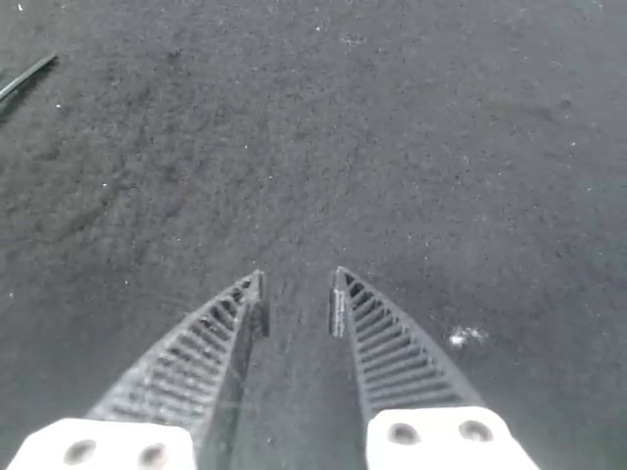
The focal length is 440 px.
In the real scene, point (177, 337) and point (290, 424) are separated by 7.2 cm, point to point.
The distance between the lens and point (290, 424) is 15.4 cm.
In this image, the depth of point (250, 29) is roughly 21.1 cm.
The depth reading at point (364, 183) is 18.3 cm.
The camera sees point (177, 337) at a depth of 10.1 cm.
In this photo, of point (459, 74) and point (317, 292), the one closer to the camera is point (317, 292).
